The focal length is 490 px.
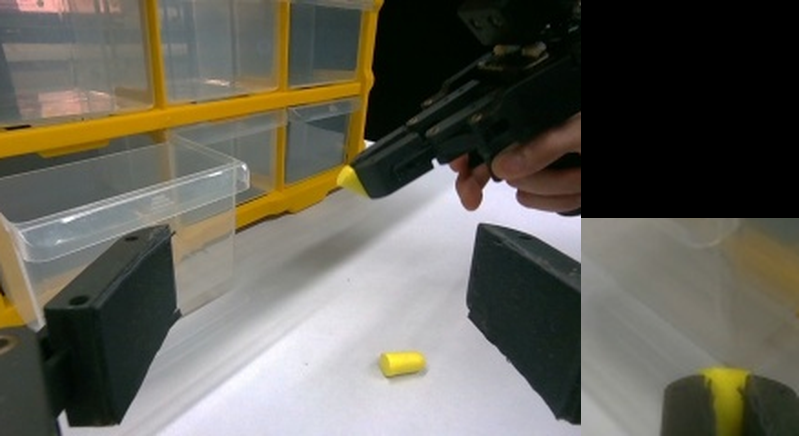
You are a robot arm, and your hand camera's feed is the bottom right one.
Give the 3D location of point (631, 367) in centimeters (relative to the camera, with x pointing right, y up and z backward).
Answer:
(-2.9, -2.0, -24.1)

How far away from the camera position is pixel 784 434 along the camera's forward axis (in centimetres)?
7.7

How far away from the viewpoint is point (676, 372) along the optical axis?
238 millimetres

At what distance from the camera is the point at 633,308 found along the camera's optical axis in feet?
0.89

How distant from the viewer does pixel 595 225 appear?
0.754 ft

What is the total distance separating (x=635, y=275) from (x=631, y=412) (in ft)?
0.21

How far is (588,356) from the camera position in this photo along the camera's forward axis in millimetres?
247

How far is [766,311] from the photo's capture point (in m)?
0.20

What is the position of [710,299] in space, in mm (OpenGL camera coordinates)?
(8, 10, -194)

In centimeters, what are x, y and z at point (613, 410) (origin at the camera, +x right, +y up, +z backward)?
(-3.5, -3.9, -22.3)

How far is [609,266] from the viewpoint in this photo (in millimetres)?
248

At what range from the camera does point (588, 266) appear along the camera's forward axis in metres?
0.30

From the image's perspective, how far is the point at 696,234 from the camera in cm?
15.4

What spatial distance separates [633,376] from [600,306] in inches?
2.14

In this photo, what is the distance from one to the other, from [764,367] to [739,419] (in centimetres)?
14.8
